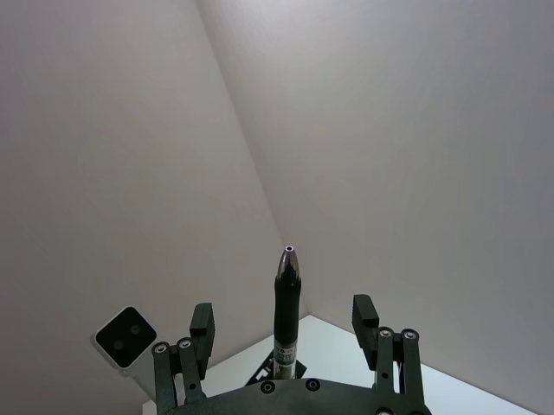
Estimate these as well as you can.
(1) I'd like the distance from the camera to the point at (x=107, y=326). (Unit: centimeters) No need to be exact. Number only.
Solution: 30
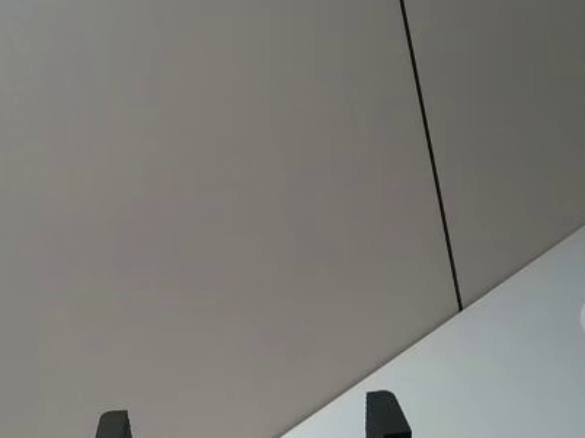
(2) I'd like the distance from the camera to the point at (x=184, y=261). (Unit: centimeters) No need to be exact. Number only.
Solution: 37
